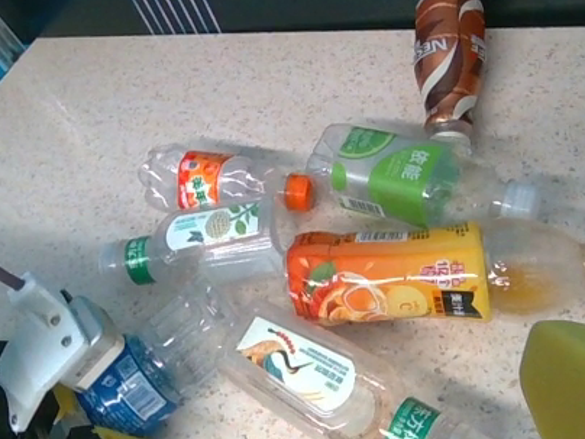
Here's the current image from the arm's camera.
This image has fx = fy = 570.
A caption banner slides in from one edge of the photo. From which edge, top or bottom, must it come to cover the white-capped bottle at column 381, row 174 before the orange juice bottle at column 504, row 265?
(A) bottom
(B) top
(B) top

Suppose two copies of the orange juice bottle at column 504, row 265 slid sideways at the same speed in opposite directions. Which way, right or left, is the one that exits the photo last going?
(A) left
(B) right
(A) left

Is the claim 'the white-capped bottle at column 381, row 174 is not on the right side of the photo' correct?
(A) no
(B) yes
(A) no

Which direction, left or right from the camera's perspective, does the white-capped bottle at column 381, row 174 travel if someone pushes it directly away from the white cap at column 520, row 203?
(A) left
(B) right
(A) left

